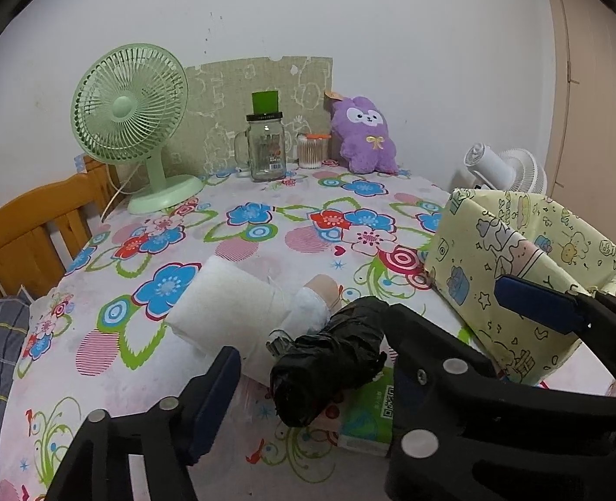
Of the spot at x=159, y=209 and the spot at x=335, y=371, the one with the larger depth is the spot at x=159, y=209.
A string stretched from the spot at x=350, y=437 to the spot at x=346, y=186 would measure 17in.
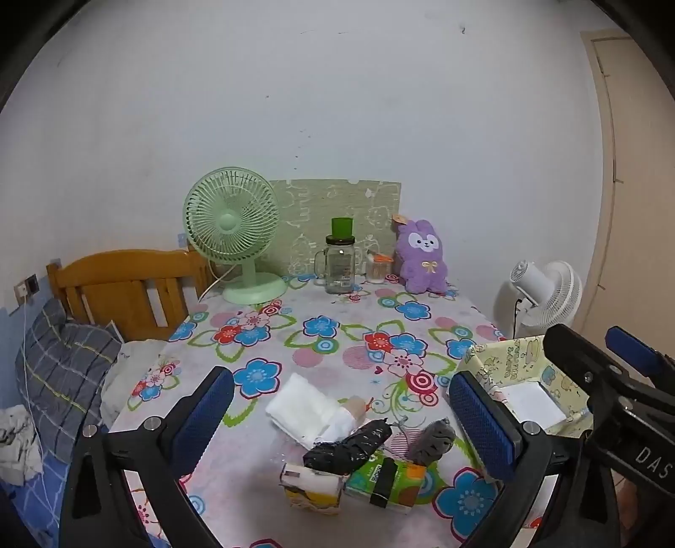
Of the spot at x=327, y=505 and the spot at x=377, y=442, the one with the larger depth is the spot at x=377, y=442.
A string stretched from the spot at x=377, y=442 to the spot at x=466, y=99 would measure 36in.
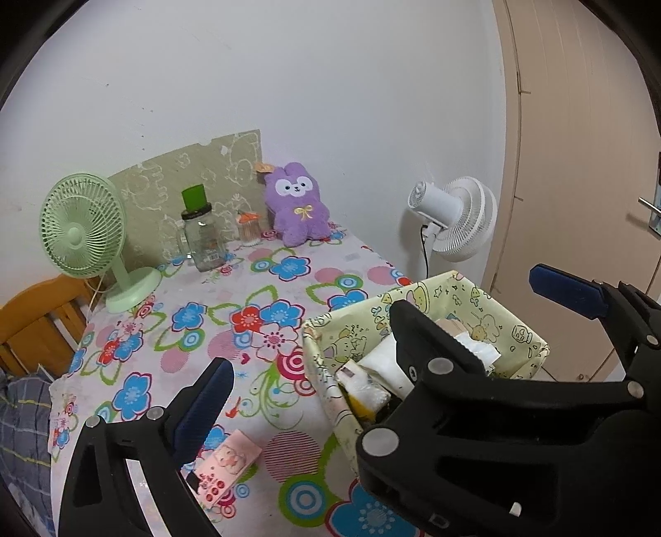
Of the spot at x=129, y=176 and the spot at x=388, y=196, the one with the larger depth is the spot at x=388, y=196.
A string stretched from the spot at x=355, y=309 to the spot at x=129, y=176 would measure 25in.
